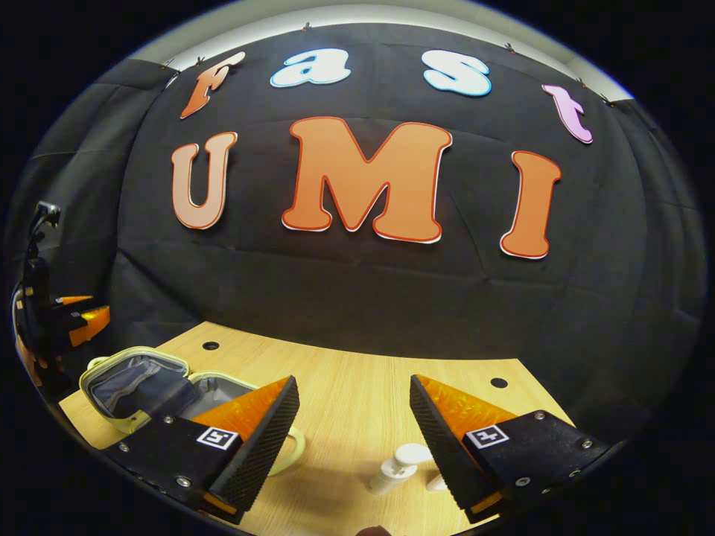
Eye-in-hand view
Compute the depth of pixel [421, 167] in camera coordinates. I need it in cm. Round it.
46 cm
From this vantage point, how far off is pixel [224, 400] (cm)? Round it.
36 cm
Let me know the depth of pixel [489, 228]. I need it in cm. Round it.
48 cm
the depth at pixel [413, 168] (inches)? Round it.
18 in
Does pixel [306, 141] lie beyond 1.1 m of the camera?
No
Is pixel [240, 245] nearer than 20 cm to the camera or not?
No
